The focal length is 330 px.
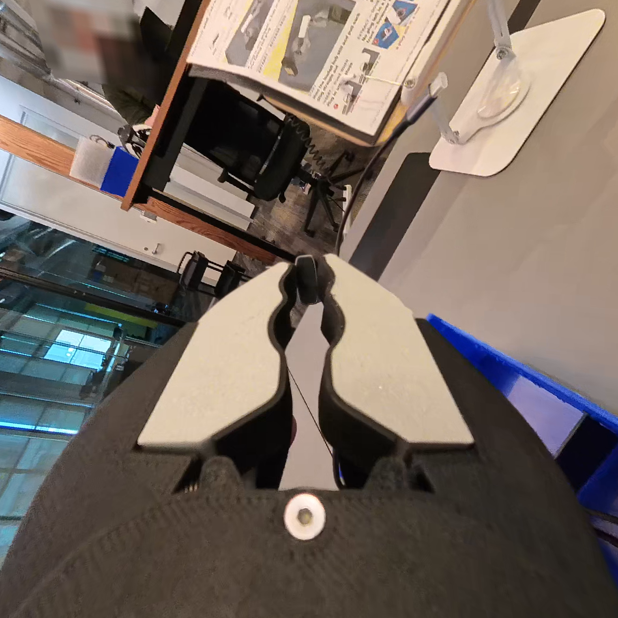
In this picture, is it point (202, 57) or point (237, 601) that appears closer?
point (237, 601)

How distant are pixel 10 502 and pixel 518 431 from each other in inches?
248.83

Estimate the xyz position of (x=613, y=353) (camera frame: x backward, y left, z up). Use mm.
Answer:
(-291, -267, -37)

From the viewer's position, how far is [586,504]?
0.914 ft

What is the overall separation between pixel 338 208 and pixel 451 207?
184.8cm

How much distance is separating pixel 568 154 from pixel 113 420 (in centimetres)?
50.2

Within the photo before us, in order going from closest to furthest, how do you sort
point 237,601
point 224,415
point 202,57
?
point 237,601 < point 224,415 < point 202,57

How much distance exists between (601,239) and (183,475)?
42.0cm

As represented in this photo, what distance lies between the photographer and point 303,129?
5.486ft

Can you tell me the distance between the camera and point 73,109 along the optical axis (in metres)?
3.429

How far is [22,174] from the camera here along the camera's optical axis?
3138 mm

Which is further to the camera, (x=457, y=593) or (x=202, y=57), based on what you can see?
(x=202, y=57)

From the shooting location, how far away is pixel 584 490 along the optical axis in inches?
11.06

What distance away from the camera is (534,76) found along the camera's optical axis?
43.6 centimetres

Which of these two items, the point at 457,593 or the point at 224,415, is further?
the point at 224,415

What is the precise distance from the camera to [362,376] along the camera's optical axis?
7.8 centimetres

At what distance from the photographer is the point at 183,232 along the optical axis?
3.899 meters

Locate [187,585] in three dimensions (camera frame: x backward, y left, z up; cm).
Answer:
(-4.5, 1.6, -3.6)

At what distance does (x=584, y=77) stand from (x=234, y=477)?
568mm

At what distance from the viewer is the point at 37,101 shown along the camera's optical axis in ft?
9.600

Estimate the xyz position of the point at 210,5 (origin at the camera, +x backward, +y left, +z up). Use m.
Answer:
(-0.543, 0.174, 0.538)

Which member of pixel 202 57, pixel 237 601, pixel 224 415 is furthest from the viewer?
pixel 202 57
